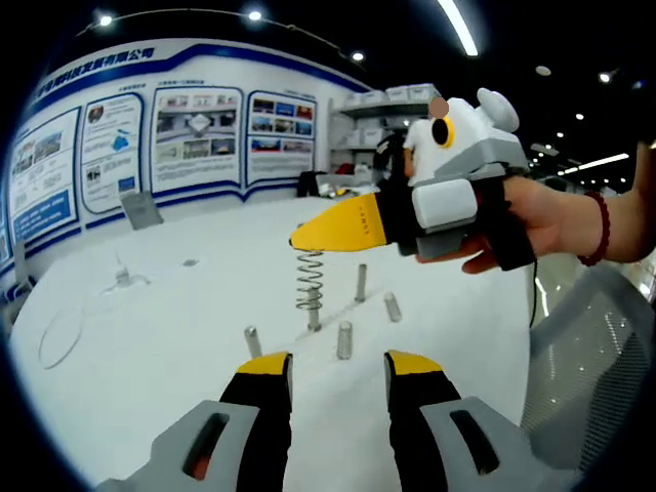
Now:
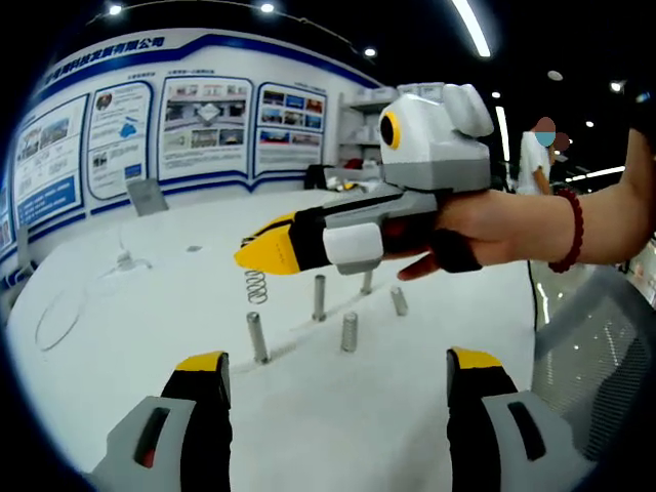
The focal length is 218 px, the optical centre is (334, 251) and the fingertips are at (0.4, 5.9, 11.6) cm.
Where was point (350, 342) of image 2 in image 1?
[345, 350]
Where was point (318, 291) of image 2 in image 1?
[313, 302]
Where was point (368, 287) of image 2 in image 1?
[362, 295]
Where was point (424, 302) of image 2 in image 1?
[417, 307]
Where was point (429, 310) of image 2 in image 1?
[423, 314]
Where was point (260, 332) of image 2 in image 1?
[258, 345]
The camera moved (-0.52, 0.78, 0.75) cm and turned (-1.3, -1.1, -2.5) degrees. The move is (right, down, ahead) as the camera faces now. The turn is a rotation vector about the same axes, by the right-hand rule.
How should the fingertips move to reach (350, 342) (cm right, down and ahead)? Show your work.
Match in image 1: (345, 350)
Lens distortion: small
Corrected for the turn = (345, 350) rotated by (1.3, 1.1, 2.5) degrees = (345, 345)
Shift in x = 345 - 350 = -5 px, too small to triangulate
Depth ≈ 21.3 cm
Right of the camera ≈ 1.7 cm
Down from the camera ≈ 9.5 cm
From the fingertips = (right, down, depth) - fingertips = (1.7, 9.5, 21.3) - (0.4, 5.9, 11.6) = (1.3, 3.6, 9.7) cm
Between the fingers? no
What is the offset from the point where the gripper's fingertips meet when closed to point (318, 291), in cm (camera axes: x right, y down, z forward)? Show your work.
Match in image 1: (313, 302)
Lens distortion: small
Corrected for the turn = (313, 302) rotated by (1.3, 1.1, 2.5) degrees = (315, 296)
Shift in y = 296 - 291 = 5 px, too small to triangulate
Depth ≈ 23.4 cm
Right of the camera = (x - centre x) × depth / focal length = (318 - 334) × 23.4 / 218 = -1.7 cm
Down from the camera = (y - centre y) × depth / focal length = (291 - 251) × 23.4 / 218 = 4.3 cm
From the fingertips = (right, down, depth) - fingertips = (-1.7, 4.3, 23.4) - (0.4, 5.9, 11.6) = (-2.1, -1.6, 11.8) cm
Between the fingers? no
